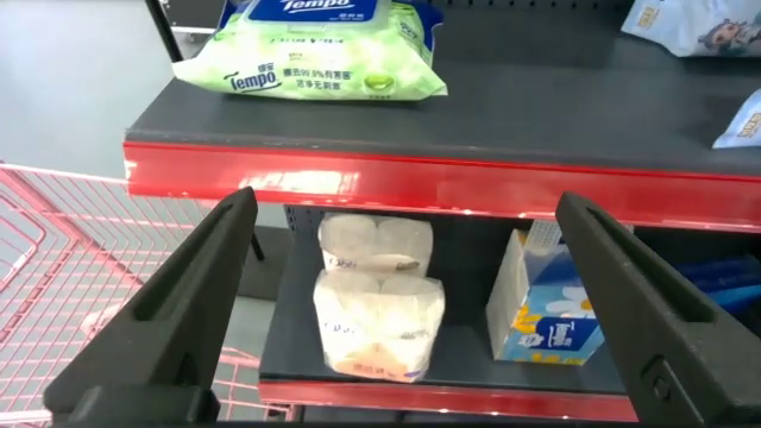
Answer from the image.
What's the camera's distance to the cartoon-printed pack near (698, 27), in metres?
0.342 m
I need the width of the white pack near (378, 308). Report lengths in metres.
0.147 m
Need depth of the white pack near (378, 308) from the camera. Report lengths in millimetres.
477 mm
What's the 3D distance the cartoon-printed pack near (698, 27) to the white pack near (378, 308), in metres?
0.422 m
